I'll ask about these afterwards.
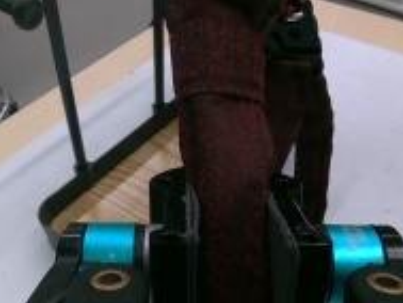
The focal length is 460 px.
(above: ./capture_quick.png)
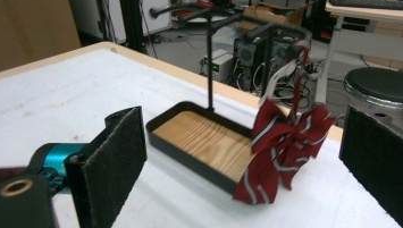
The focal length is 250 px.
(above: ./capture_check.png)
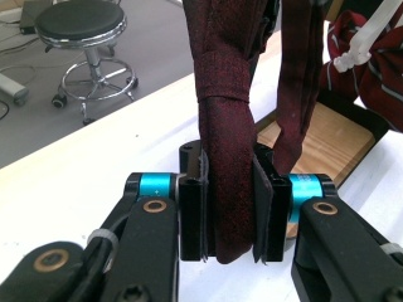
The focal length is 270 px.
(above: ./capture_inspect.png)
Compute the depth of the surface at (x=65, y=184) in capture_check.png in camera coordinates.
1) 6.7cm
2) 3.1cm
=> 1)
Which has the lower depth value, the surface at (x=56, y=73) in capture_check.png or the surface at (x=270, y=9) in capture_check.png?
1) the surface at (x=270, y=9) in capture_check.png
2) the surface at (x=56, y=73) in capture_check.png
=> 2)
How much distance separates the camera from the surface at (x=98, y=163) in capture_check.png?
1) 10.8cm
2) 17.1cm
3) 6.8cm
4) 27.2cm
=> 3)
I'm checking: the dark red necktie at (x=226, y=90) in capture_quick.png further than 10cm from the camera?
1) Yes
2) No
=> 2)
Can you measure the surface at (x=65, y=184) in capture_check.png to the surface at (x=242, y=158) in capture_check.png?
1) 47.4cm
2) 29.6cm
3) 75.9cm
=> 2)
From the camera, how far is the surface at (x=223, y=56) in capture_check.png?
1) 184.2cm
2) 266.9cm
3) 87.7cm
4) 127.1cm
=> 1)
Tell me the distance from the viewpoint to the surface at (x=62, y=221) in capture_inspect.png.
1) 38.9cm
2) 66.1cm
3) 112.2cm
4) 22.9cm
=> 4)
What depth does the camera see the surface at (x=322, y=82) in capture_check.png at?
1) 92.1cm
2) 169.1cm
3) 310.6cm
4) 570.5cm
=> 2)
